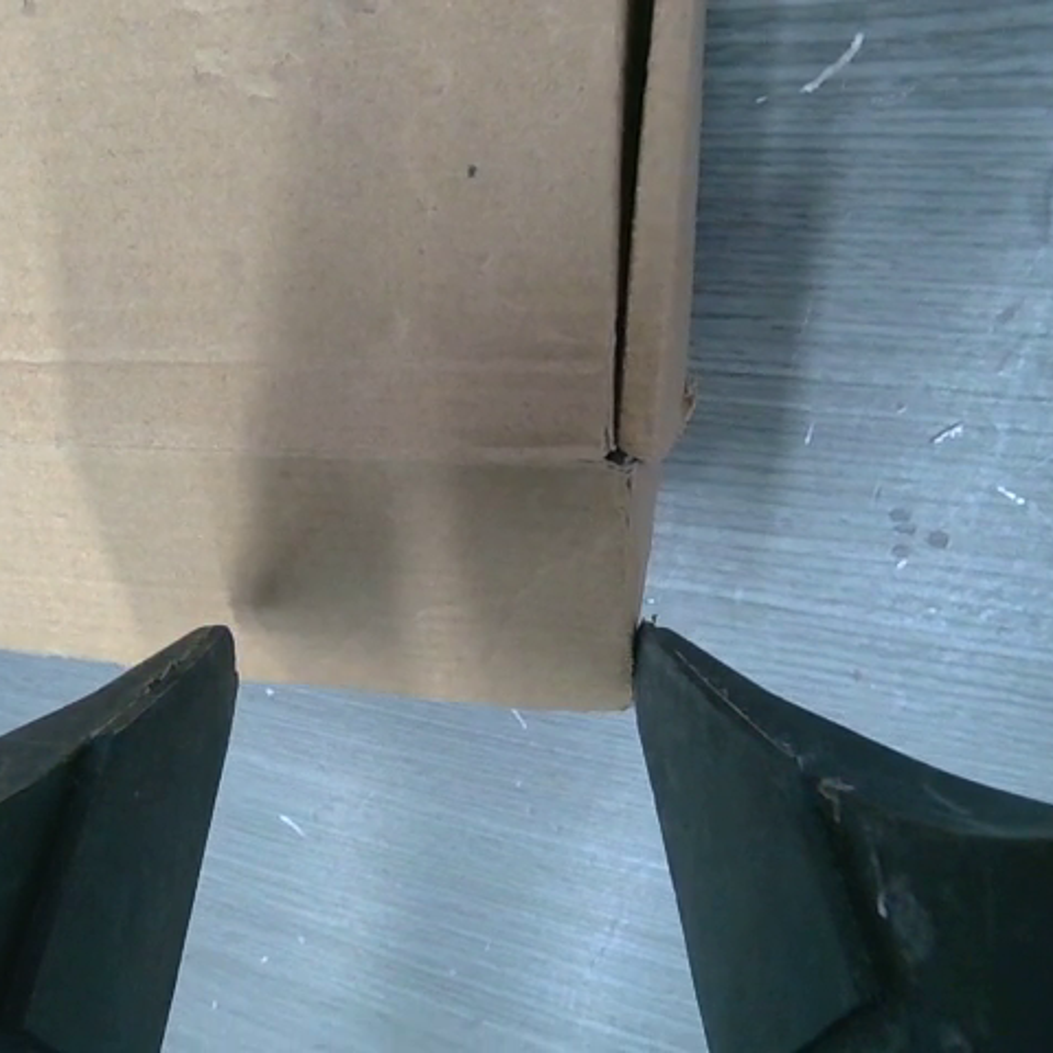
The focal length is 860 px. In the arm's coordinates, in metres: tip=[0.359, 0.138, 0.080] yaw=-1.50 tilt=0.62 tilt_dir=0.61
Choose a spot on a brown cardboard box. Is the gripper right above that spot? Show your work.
Brown cardboard box: at (174, 316)
Where the gripper would land: (426, 638)
Error right in the picture ≈ -0.042 m
Error up in the picture ≈ 0.053 m
Picture right, in the arm's axes = (cos(yaw), sin(yaw)) = (cos(-1.50), sin(-1.50)) = (0.071, -0.997)
Picture up, in the arm's axes = (-sin(yaw), cos(yaw)) = (0.997, 0.071)
Move = error right × picture right + error up × picture up = -0.042 × (0.071, -0.997) + 0.053 × (0.997, 0.071) = (0.050, 0.046) m
Target = tip + move = (0.359, 0.138) + (0.050, 0.046) = (0.409, 0.184) m
Length of the move = √(0.050² + 0.046²) = 0.068 m
Lined up (within 0.02 m)? 0.068 ≥ 0.02, so no
